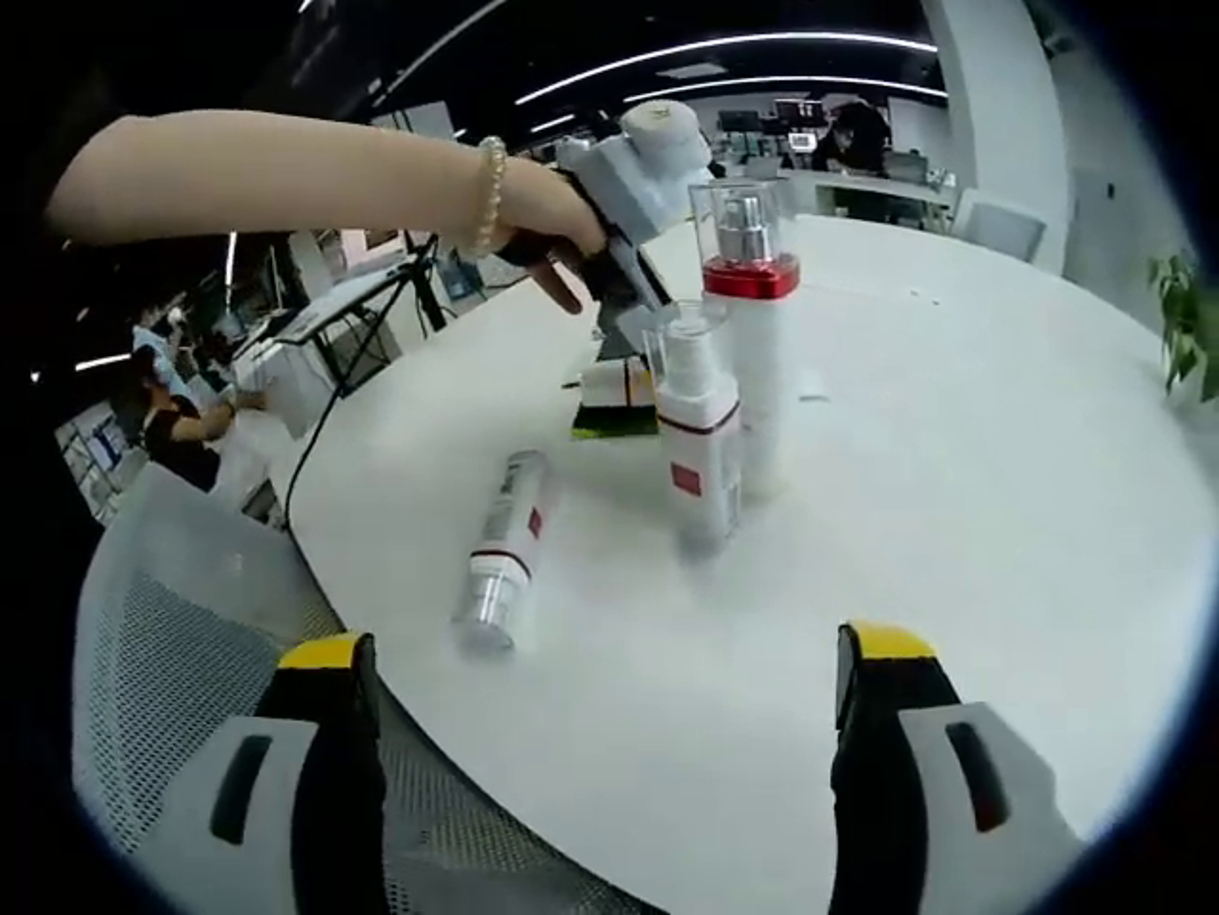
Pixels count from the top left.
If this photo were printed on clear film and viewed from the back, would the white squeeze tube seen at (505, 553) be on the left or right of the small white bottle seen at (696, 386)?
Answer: right
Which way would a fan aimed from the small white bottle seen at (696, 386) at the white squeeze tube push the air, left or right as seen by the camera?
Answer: left
